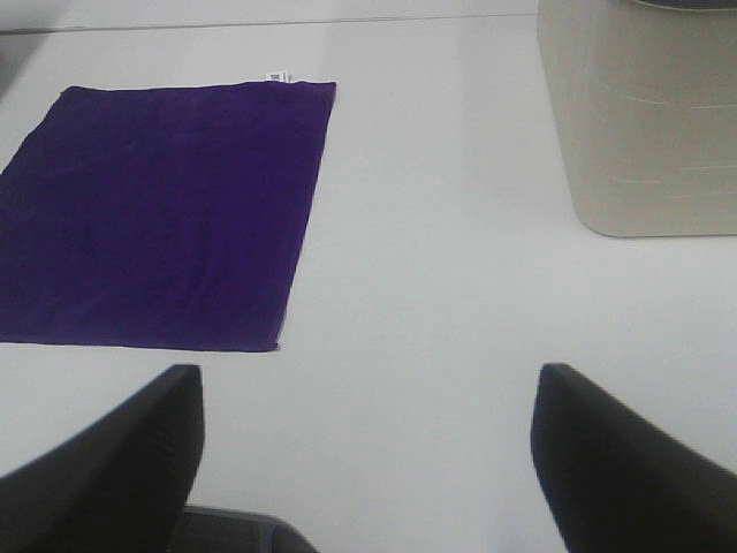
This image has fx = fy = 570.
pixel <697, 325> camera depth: 38.5 cm.
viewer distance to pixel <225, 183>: 50.7 cm.
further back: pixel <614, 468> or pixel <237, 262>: Pixel <237, 262>.
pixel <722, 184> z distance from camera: 37.9 cm.
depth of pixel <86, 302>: 44.7 cm.
